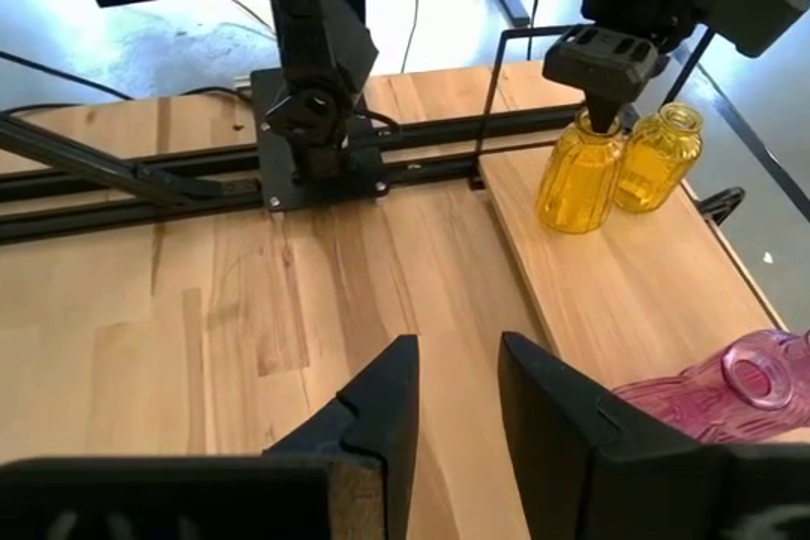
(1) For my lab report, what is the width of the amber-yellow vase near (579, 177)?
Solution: Around 5.8 cm
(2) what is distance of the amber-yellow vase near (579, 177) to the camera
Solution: Around 40.2 cm
